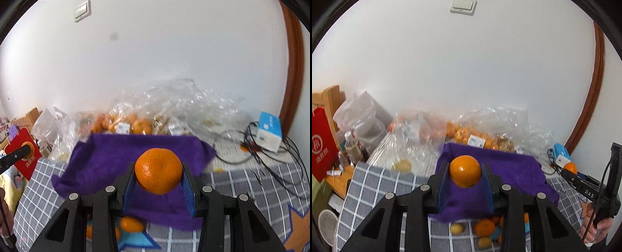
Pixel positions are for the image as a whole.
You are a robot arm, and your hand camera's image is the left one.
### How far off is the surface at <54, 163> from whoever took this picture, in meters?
About 0.310 m

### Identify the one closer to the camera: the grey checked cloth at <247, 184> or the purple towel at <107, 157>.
The grey checked cloth

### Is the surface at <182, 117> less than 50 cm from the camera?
Yes

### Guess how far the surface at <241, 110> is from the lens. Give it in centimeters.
About 38.3 cm

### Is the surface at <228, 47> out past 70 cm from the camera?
No

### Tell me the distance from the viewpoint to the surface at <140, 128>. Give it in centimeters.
About 39.1 cm

